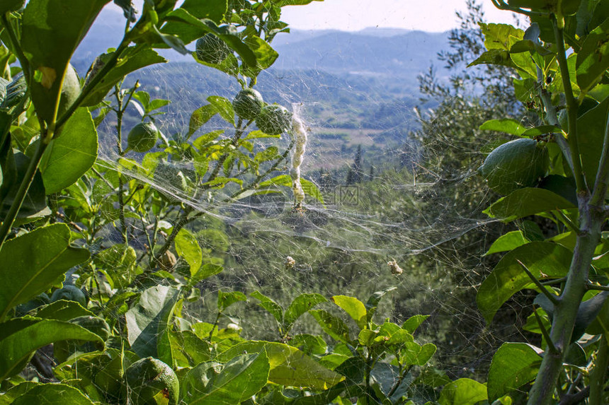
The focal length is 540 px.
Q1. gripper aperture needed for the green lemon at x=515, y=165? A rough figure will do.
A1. About 48 mm

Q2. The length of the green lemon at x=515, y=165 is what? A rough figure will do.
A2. About 68 mm

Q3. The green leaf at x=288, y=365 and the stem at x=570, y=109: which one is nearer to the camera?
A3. The stem

